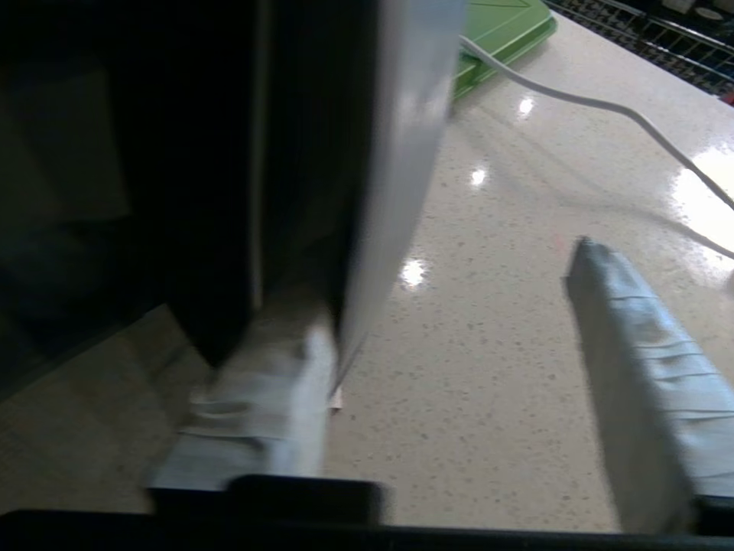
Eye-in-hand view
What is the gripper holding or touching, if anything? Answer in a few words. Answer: Possibly the pale edge of a dark object
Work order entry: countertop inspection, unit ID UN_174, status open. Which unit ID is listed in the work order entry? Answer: The unit ID listed is UN_174.
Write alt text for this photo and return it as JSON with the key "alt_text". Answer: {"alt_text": "Wrist camera view of two tape-wrapped gripper fingers over a speckled counter, with a white cable and a green object in the background"}
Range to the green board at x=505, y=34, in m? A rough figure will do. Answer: 0.49
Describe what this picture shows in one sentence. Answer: Two gripper fingers wrapped in pale tape reach over a shiny speckled counter, with the left one by the edge of a large dark object and a white cable and a green item further back.
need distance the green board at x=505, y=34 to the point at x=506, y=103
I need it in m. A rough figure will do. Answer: 0.09
